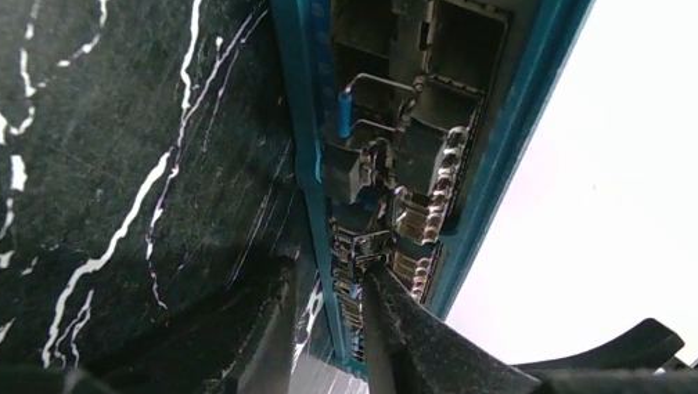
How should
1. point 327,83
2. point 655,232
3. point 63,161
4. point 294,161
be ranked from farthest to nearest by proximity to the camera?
point 655,232 → point 294,161 → point 327,83 → point 63,161

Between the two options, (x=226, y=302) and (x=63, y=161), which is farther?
(x=226, y=302)

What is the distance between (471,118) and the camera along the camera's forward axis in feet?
0.33

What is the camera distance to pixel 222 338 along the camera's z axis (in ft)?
0.30

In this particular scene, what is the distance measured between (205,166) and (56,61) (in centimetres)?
3.8

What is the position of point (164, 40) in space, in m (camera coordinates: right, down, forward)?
(-0.022, -0.018, 0.070)

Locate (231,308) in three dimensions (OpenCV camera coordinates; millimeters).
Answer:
(-21, 20, 106)

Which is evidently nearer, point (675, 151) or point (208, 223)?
point (208, 223)

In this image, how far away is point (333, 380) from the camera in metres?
0.34

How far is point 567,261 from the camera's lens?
702 millimetres

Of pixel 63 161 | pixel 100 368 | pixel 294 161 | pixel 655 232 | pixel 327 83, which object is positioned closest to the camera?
pixel 63 161

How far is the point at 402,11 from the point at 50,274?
58 millimetres

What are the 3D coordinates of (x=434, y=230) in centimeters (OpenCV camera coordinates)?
(1.9, 0.7, 13.3)

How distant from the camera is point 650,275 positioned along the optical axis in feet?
2.25

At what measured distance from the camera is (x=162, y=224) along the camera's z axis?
0.282 ft

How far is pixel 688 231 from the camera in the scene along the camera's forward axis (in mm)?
683

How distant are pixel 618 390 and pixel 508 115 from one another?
0.227 feet

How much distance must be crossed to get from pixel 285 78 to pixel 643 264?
2.245 feet

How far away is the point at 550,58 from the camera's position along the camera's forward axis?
86 mm

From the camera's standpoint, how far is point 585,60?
2.388 ft

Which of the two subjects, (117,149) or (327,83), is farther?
(327,83)

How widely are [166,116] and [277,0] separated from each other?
26 millimetres
